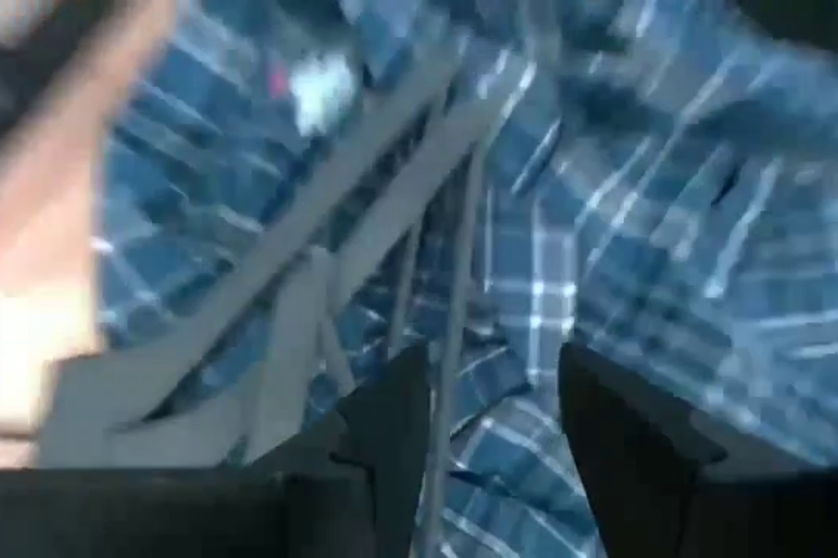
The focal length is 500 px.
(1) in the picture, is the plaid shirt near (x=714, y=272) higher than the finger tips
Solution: yes
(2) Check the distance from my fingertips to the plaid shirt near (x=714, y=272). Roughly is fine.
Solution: approx. 23 centimeters
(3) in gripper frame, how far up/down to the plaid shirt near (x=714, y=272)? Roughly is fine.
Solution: down by 4 centimeters
